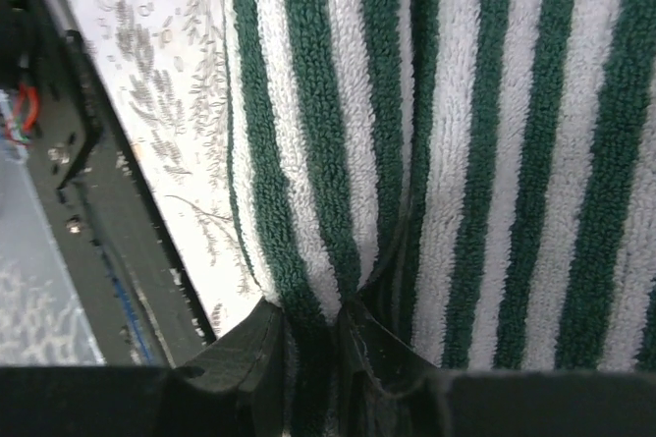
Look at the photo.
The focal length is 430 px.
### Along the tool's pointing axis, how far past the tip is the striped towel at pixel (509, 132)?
The striped towel at pixel (509, 132) is 1.1 centimeters ahead.

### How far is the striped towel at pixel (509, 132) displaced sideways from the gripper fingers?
5.2 centimeters right or so.

